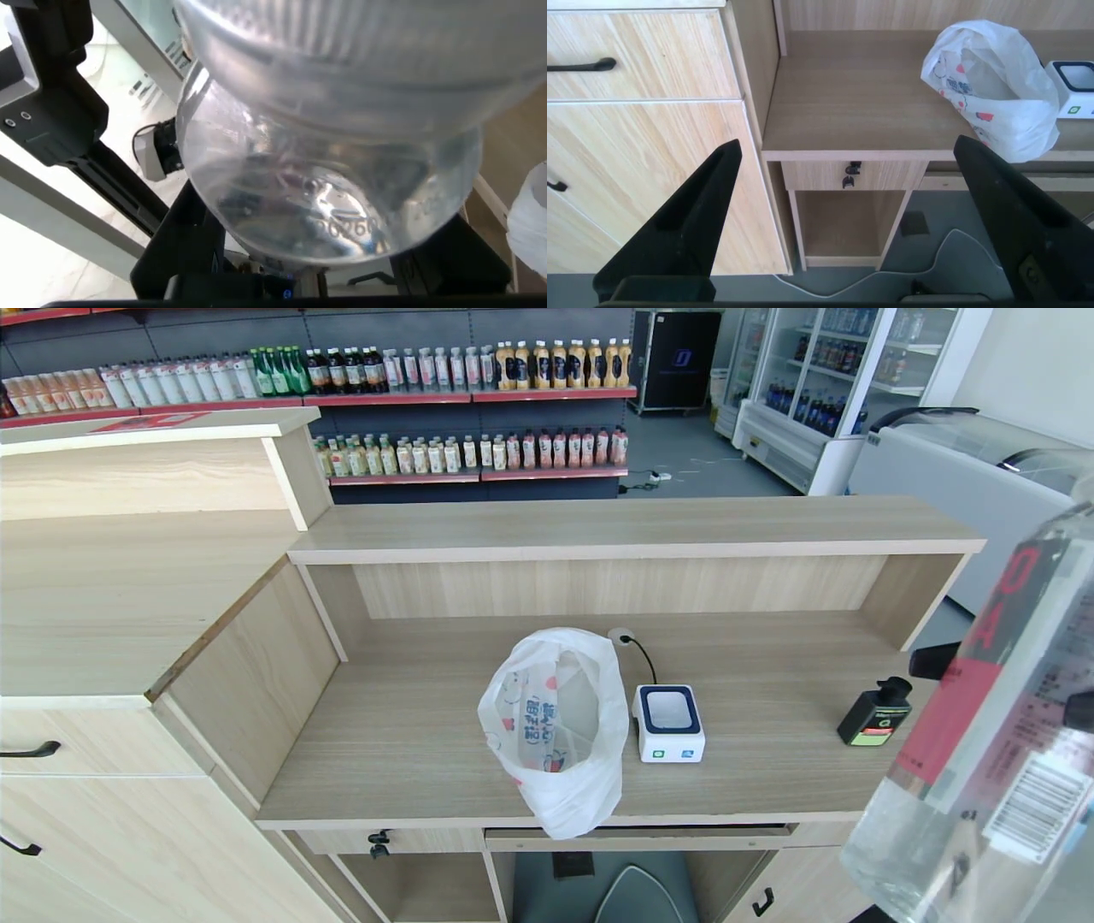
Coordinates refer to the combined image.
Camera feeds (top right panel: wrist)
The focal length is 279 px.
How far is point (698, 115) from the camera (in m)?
0.439
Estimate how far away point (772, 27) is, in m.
0.608
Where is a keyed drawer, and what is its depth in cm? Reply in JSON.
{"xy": [846, 175], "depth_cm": 57.2}
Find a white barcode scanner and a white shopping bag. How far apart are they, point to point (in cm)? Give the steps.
White barcode scanner: at (1073, 85), depth: about 54.1 cm
White shopping bag: at (991, 81), depth: about 63.3 cm
Gap in the image plane: about 10.8 cm
Depth gap = 63.3 - 54.1 = 9.2 cm
Distance = sqrt(gap in the image plane^2 + depth gap^2) = sqrt(10.8^2 + 9.2^2) = 14.2 cm
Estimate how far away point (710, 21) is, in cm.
33.2
